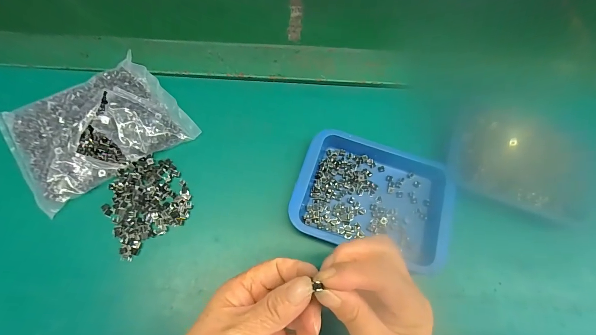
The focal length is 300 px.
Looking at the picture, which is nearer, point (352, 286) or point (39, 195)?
point (352, 286)

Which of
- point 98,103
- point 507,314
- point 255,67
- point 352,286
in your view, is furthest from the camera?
point 255,67

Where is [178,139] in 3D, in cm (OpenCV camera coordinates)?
(-13.4, -3.1, 33.1)

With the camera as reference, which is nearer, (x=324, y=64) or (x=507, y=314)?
(x=507, y=314)

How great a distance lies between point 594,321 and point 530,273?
62mm

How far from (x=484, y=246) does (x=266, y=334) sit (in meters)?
0.270

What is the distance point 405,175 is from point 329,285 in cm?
18.8

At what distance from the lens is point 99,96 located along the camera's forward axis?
318 mm

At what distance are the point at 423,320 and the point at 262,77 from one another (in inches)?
11.90

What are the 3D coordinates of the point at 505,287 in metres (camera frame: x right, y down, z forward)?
(0.209, 0.120, 0.299)

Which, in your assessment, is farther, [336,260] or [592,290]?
[592,290]

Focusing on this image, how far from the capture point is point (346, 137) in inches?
12.79

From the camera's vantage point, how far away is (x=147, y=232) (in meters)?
0.296

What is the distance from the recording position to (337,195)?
1.041 feet

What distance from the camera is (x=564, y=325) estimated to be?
0.286m

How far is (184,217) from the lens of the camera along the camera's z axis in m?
0.304

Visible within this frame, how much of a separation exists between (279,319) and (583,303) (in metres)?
0.319

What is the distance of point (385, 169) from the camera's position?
1.092ft

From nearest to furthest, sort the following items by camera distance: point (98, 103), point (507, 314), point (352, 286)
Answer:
point (352, 286), point (507, 314), point (98, 103)

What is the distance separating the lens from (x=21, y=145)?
31.0 cm

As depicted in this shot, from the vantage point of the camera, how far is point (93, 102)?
0.319 metres

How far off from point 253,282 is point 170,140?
194 millimetres

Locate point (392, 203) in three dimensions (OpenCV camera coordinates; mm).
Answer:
(101, 39, 318)
